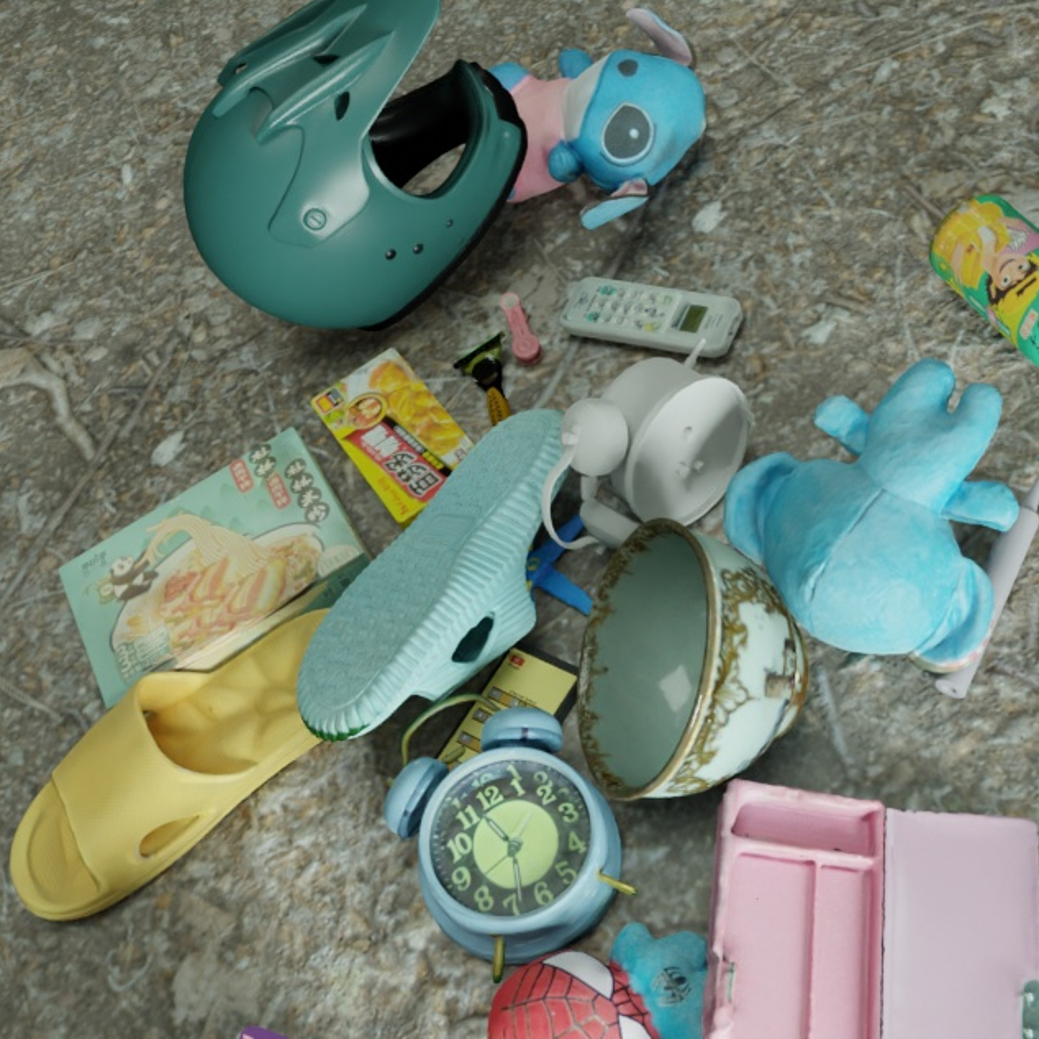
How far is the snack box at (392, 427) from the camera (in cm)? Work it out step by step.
Opposite edges: (351, 372), (437, 491)
Real span across the view ≈ 10.6 cm
Span in the image = √((437 − 351)² + (491 − 372)²) = 147 px
Focal length ≈ 1500 px
Distance from the camera = focal length × real span ÷ span in the image = 1500 × 10.6 ÷ 147 = 108.2 cm
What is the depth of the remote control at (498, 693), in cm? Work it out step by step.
Opposite edges: (552, 657), (451, 769)
Real span across the view ≈ 9.3 cm
Span in the image = √((552 − 451)² + (769 − 657)²) = 151 px
Distance from the camera = focal length × real span ÷ span in the image = 1500 × 9.3 ÷ 151 = 92.4 cm
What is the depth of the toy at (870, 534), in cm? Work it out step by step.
Opposite edges: (937, 358), (937, 673)
Real span across the view ≈ 18.8 cm
Span in the image = 673 − 358 = 315 px
Distance from the camera = focal length × real span ÷ span in the image = 1500 × 18.8 ÷ 315 = 89.5 cm
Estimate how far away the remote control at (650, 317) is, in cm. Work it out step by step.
Opposite edges: (564, 302), (739, 330)
Real span across the view ≈ 12.9 cm
Span in the image = √((739 − 564)² + (330 − 302)²) = 177 px
Distance from the camera = focal length × real span ÷ span in the image = 1500 × 12.9 ÷ 177 = 109.3 cm
